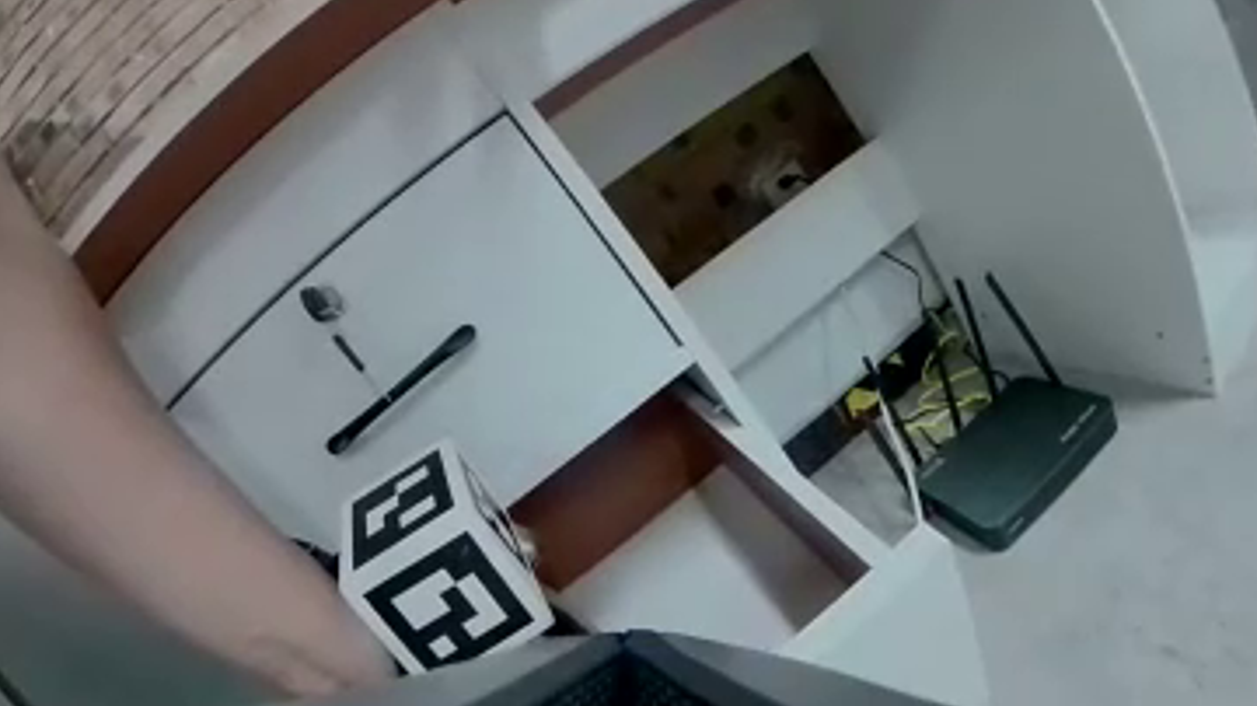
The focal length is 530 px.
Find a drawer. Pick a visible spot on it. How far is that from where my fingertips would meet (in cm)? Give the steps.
Where the fingertips would meet: pixel (604, 633), depth ≈ 10.7 cm
Drawer: pixel (487, 242), depth ≈ 29.0 cm
Forward = object depth − fingertip depth = 29.0 − 10.7 = 18.3 cm
Right of the fingertips ≈ -7.8 cm
Down from the fingertips ≈ -13.2 cm
Total distance = √(forward² + right² + down²) = √(18.3² + (-7.8)² + (-13.2)²) = 23.9 cm
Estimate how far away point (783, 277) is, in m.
0.754
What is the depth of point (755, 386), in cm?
84.2
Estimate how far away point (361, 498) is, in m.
0.240
